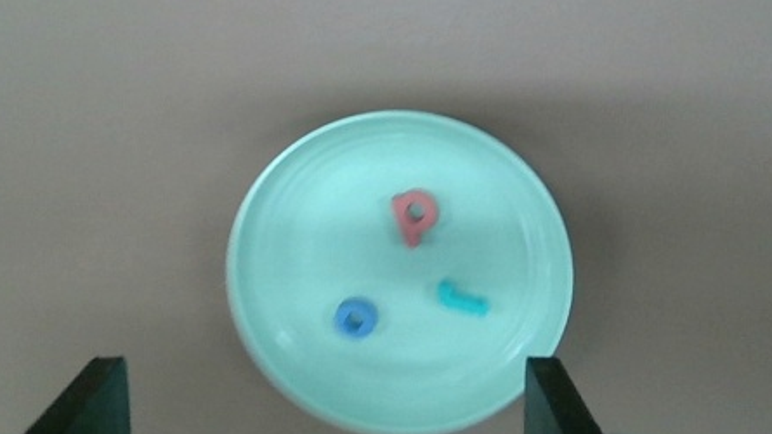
> What advance is still needed to bring the fingertips level with the green plate located at x=391, y=339, in inches? Number only.
9.6
> If I wanted my jaws lined up with the green plate located at x=391, y=339, how far would I slide sideways, in inches? Number only. Count right as positive.
+0.9
